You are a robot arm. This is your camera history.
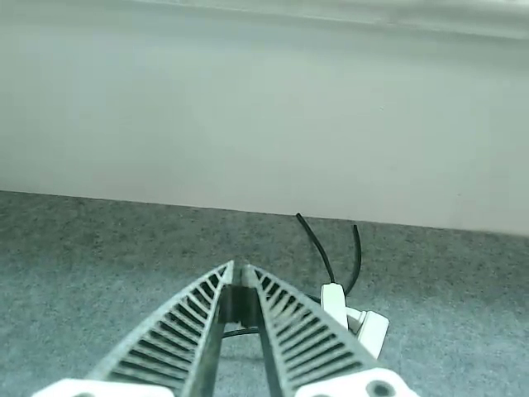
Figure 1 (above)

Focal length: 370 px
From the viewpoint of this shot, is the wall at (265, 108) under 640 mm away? Yes
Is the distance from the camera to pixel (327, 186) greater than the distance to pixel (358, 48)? Yes
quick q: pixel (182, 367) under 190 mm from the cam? Yes
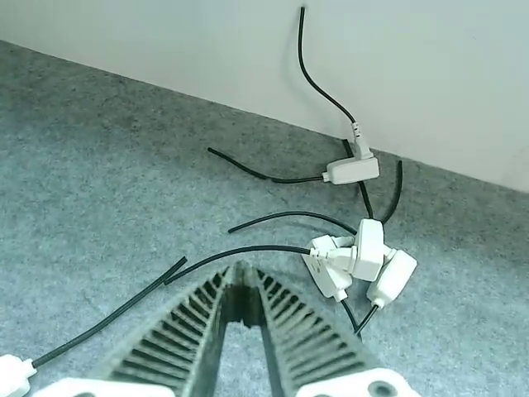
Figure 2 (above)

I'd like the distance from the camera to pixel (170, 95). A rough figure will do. 433 mm
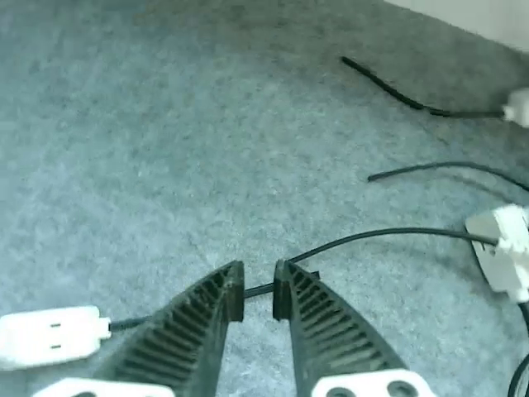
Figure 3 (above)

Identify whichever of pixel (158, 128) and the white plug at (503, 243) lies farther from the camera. Pixel (158, 128)
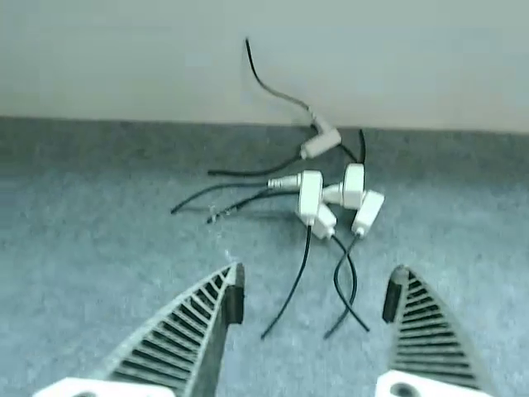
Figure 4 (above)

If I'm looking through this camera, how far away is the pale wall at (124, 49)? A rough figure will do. 463 mm
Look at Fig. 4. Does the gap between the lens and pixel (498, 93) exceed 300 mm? Yes
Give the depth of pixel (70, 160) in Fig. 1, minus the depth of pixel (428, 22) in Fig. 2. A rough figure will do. 115 mm
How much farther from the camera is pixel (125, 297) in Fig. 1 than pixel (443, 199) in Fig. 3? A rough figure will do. 104 mm
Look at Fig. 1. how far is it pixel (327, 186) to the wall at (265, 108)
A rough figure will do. 121 mm
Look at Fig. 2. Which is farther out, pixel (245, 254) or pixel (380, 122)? Pixel (380, 122)
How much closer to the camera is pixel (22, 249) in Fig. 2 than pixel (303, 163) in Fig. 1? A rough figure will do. 100 mm
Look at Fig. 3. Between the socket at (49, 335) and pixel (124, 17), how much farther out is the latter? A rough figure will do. 97 mm
